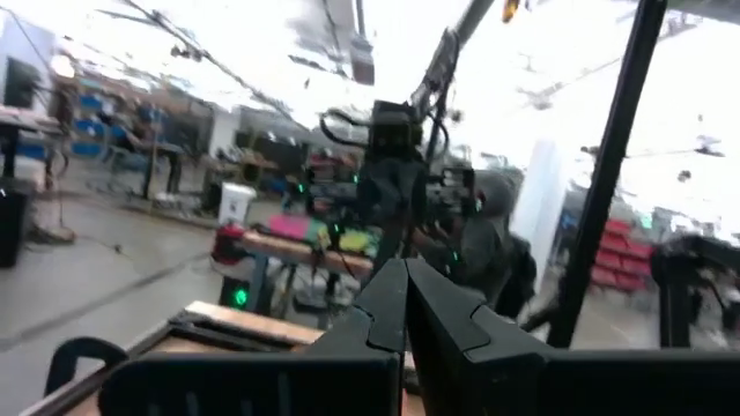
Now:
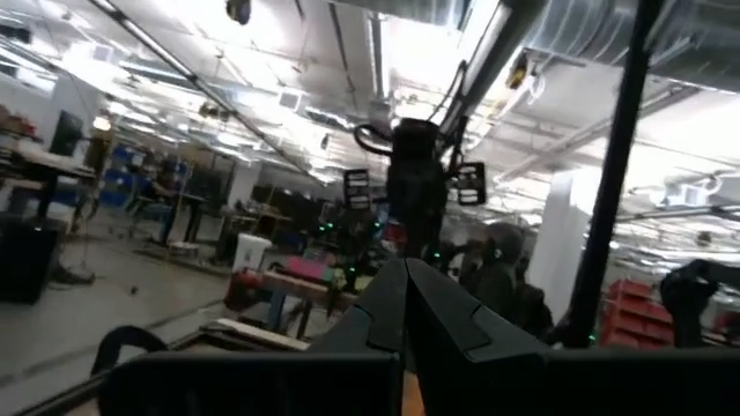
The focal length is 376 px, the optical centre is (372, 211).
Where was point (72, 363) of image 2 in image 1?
[62, 327]
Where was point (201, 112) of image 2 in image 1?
[172, 54]
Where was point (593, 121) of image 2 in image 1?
[589, 61]
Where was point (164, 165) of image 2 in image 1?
[138, 113]
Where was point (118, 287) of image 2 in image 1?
[101, 245]
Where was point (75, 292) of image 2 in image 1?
[56, 253]
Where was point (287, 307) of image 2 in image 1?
[273, 264]
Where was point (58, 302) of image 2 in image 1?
[39, 264]
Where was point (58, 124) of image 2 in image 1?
[8, 72]
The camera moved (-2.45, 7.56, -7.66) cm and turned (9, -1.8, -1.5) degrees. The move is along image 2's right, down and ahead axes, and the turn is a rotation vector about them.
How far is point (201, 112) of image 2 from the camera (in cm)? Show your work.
In image 1: (172, 54)
Lens distortion: small
With the camera's turn undone = (172, 54) rotated by (-9, 1.8, 1.5) degrees = (200, 117)
Disparity in y = 117 - 112 = 5 px, too small to triangulate
Depth ~ 552.9 cm
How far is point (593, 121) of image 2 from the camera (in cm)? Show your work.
In image 1: (589, 61)
Lens distortion: small
With the camera's turn undone = (589, 61) rotated by (-9, 1.8, 1.5) degrees = (597, 129)
Disparity in y = 129 - 121 = 8 px, too small to triangulate
Depth ~ 394.2 cm
